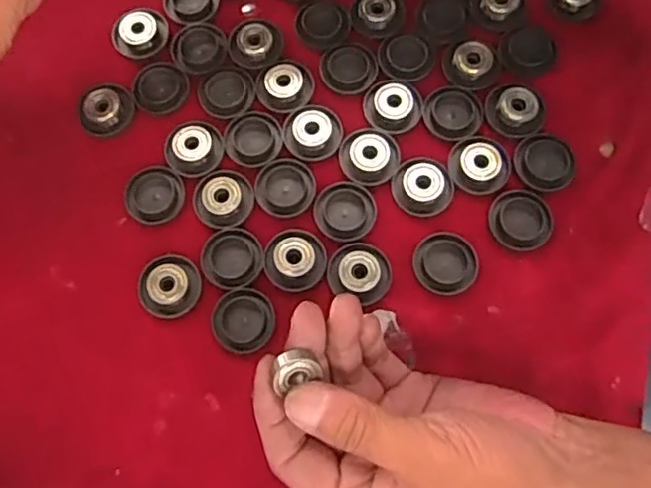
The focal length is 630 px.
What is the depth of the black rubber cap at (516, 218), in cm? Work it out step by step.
Endpoints: (487, 221), (552, 221)
True size ≈ 3.5 cm
Apparent size = 552 - 487 = 65 px
Depth = focal length × true size / apparent size = 630 × 3.5 / 65 = 33.9 cm
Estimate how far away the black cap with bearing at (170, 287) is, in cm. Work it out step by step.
Endpoints: (170, 254), (170, 320)
True size ≈ 3.5 cm
Apparent size = 320 - 254 = 66 px
Depth = focal length × true size / apparent size = 630 × 3.5 / 66 = 33.4 cm
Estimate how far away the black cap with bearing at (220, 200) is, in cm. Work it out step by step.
Endpoints: (193, 201), (254, 201)
True size ≈ 3.4 cm
Apparent size = 254 - 193 = 61 px
Depth = focal length × true size / apparent size = 630 × 3.4 / 61 = 35.1 cm
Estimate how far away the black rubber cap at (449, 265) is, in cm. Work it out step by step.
Endpoints: (412, 264), (478, 264)
True size ≈ 3.5 cm
Apparent size = 478 - 412 = 66 px
Depth = focal length × true size / apparent size = 630 × 3.5 / 66 = 33.4 cm
